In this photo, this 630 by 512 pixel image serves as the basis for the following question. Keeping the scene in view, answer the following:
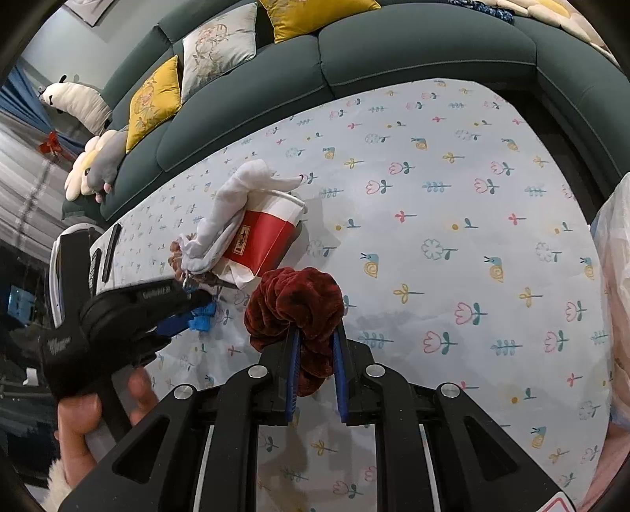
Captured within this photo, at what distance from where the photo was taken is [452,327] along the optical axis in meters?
0.146

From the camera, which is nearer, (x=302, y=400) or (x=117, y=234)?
(x=302, y=400)

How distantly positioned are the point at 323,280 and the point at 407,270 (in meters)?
0.087

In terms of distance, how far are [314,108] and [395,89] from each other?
115 millimetres

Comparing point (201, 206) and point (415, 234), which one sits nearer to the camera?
point (415, 234)

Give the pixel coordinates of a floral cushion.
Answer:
(219, 43)

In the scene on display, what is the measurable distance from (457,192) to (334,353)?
0.168 m

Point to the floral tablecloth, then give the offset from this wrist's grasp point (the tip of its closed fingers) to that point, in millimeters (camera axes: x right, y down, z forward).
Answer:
(453, 205), offset (110, -85, 44)

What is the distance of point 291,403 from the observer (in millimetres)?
69

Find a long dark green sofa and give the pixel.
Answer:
[414, 51]

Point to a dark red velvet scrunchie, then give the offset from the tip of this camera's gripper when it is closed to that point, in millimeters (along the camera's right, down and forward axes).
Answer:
[295, 303], offset (-10, -19, -21)

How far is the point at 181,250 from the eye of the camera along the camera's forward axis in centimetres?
21.9

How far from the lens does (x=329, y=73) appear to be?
0.511 meters

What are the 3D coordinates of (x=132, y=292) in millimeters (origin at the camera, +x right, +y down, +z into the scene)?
(-115, 17, 120)

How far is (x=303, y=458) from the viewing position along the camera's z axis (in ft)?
0.496

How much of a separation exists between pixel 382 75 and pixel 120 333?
72.2cm

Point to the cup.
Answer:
[264,240]

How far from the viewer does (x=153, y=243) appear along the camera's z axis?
348 mm

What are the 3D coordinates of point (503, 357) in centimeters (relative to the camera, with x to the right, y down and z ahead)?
(12.7, 6.3, 12.2)

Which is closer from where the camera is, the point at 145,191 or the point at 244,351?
the point at 244,351

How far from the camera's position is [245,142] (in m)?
0.332

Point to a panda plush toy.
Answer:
(75, 101)

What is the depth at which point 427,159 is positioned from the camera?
19.6 cm
